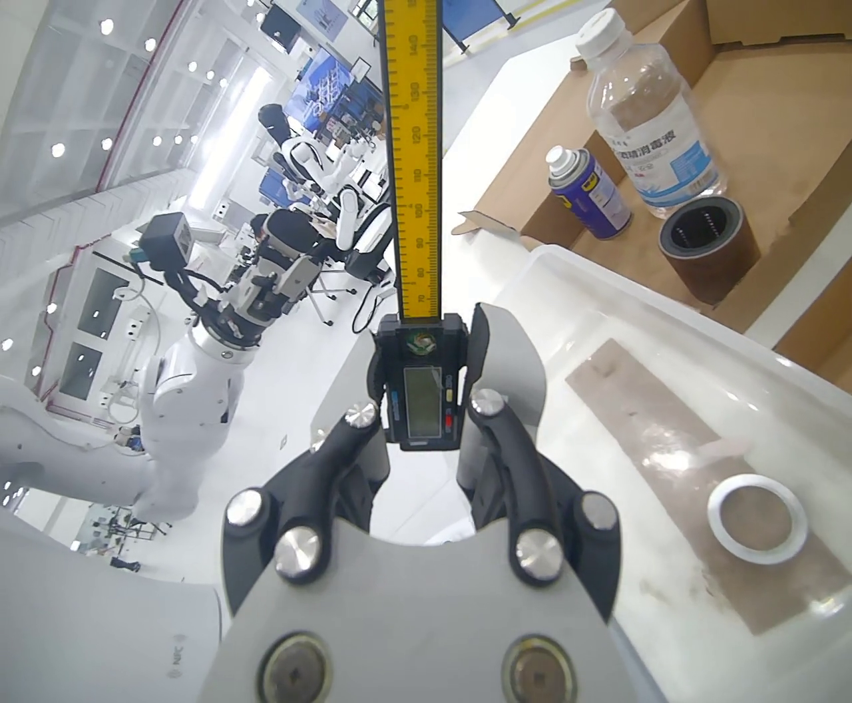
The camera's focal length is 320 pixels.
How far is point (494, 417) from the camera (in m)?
0.08
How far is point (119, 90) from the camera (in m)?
3.30
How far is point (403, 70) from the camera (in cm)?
7.8
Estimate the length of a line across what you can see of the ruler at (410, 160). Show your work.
Actual span ≈ 1.5 cm
Edge pixels: (388, 161), (440, 160)
Span in the image = √((440 - 388)² + (161 - 160)²) = 52 px
